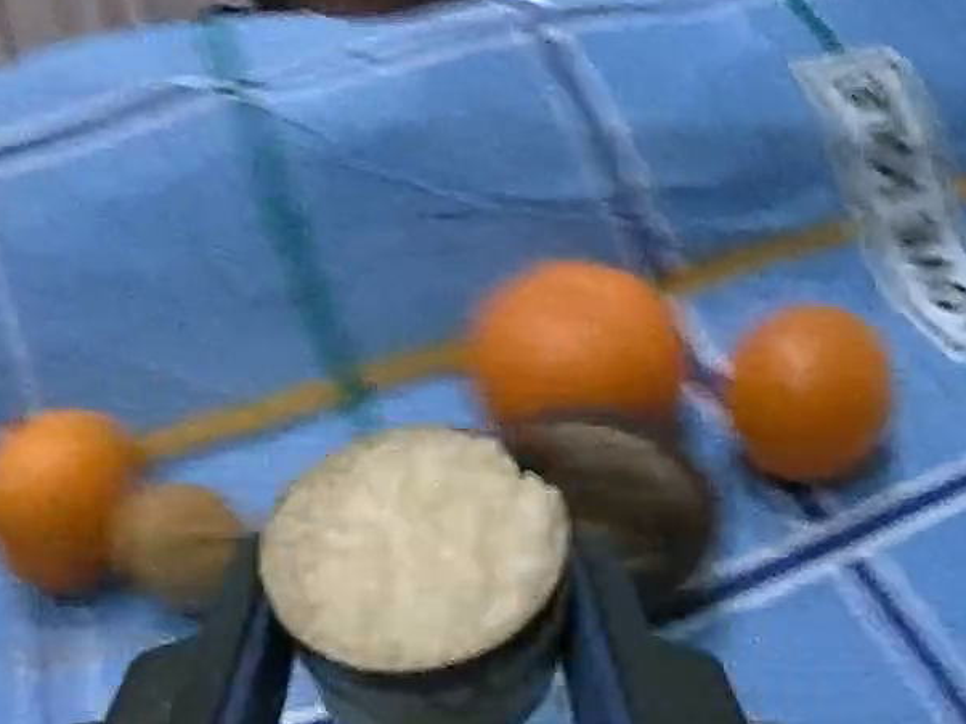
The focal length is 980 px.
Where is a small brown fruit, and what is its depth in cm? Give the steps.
Location: (174, 528)
Endpoints: (146, 591), (199, 486)
Size in pixels = sqrt((199 - 146)**2 + (591 - 486)**2) = 118 px
Actual size ~ 2.3 cm
Depth = focal length * actual size / size in pixels = 980 * 2.3 / 118 = 19.1 cm
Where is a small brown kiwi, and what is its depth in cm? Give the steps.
Location: (628, 479)
Endpoints: (568, 416), (700, 567)
Size in pixels = sqrt((700 - 568)**2 + (567 - 416)**2) = 201 px
Actual size ~ 3.5 cm
Depth = focal length * actual size / size in pixels = 980 * 3.5 / 201 = 17.1 cm
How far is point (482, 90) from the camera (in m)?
0.229
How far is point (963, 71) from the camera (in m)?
0.245
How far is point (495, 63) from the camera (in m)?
0.232
